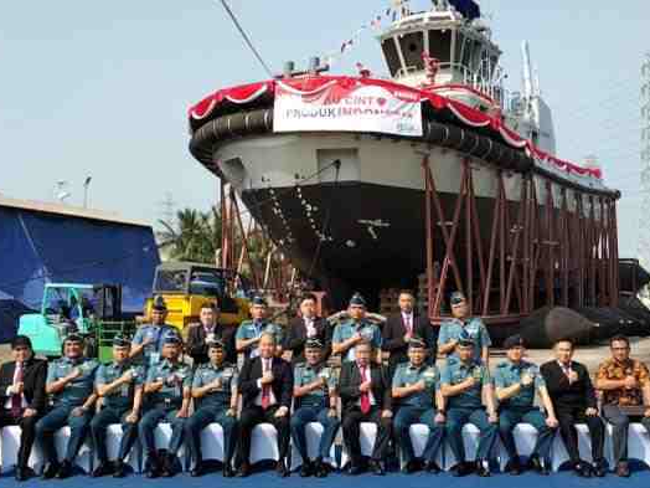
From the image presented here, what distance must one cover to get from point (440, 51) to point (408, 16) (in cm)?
170

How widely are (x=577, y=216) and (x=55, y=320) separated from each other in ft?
62.0

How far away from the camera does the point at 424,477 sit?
19.9 feet

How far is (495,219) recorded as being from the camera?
18.2m

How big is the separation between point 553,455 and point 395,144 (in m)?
11.1

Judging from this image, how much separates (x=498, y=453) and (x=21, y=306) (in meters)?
22.8

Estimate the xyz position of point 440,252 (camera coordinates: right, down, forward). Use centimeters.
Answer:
(335, 25, 1914)

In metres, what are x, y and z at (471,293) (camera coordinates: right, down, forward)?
(4.45, 1.50, 20.09)

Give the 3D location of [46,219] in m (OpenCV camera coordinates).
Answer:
(-11.95, -1.07, 28.28)

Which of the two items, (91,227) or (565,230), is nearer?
(565,230)

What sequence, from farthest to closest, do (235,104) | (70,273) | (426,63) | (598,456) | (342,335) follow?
(70,273) → (426,63) → (235,104) → (342,335) → (598,456)

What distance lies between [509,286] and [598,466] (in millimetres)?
13379

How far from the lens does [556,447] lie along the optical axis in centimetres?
618

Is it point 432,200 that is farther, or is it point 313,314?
point 432,200

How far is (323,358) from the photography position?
6.66 meters

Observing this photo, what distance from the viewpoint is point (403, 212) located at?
57.6 feet

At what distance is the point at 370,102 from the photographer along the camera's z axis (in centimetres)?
1540

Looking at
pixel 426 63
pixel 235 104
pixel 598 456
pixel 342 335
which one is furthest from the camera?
pixel 426 63

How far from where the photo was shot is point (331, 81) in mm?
15479

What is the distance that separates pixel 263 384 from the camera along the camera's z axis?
637cm

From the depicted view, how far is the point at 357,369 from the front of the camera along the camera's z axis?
6.41 m

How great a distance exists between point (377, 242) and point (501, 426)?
482 inches

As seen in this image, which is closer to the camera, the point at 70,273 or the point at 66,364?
the point at 66,364
